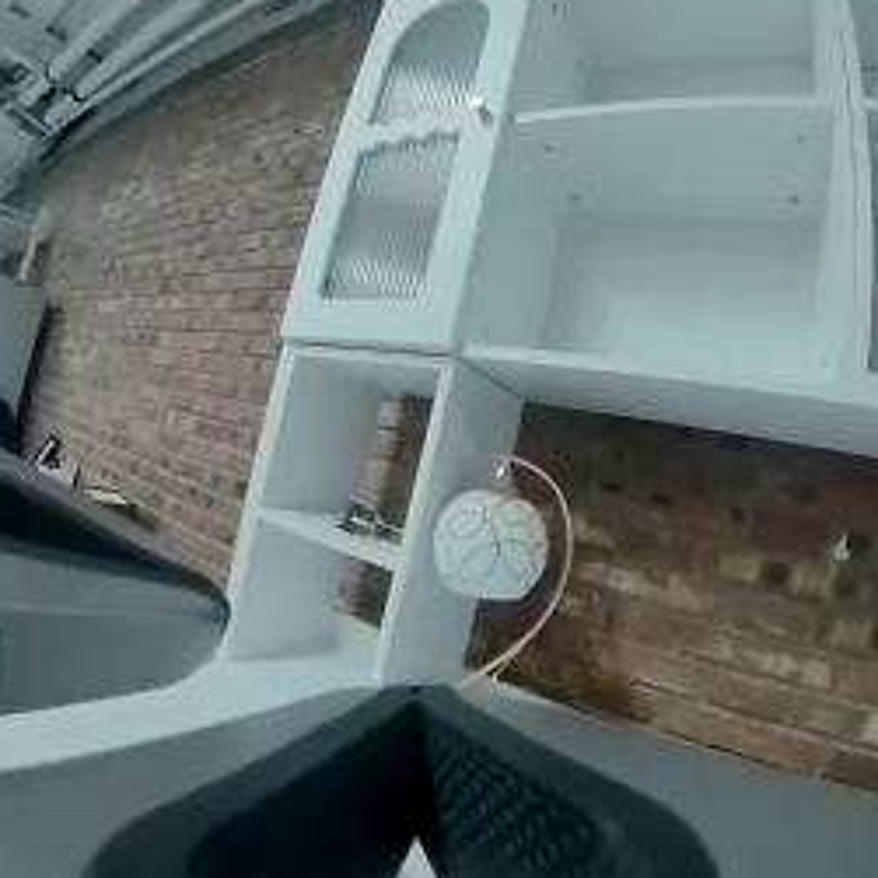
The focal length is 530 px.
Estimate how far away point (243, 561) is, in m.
0.736
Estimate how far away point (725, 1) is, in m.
0.586
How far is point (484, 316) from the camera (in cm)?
64.5
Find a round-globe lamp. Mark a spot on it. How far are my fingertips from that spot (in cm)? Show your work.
Where the fingertips would meet: pixel (389, 687), depth ~ 10.7 cm
Round-globe lamp: pixel (494, 543), depth ~ 54.0 cm
Forward = object depth - fingertip depth = 54.0 - 10.7 = 43.3 cm
Right of the fingertips ~ 8.2 cm
Down from the fingertips ~ 5.7 cm
Total distance = sqrt(forward**2 + right**2 + down**2) = sqrt(43.3**2 + 8.2**2 + 5.7**2) = 44.4 cm
